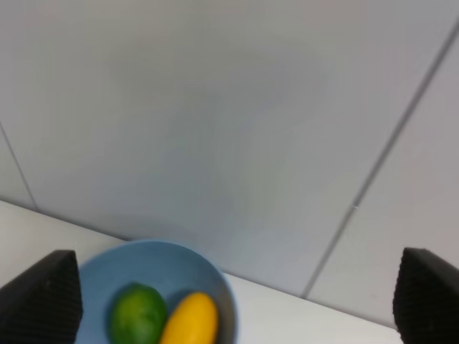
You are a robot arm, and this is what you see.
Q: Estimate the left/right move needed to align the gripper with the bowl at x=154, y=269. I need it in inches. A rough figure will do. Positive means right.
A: -4
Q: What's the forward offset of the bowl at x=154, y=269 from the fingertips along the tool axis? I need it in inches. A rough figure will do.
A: 13
